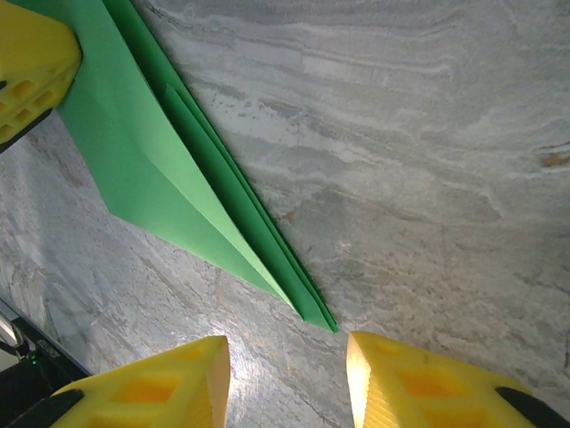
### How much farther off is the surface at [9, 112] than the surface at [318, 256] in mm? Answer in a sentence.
The gap is 42 mm.

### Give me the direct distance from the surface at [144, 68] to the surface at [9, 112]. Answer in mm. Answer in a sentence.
The distance is about 70 mm.

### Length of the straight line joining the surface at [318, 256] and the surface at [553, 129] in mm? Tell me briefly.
66 mm or so.

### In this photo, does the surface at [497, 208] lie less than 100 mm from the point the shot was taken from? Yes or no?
Yes.

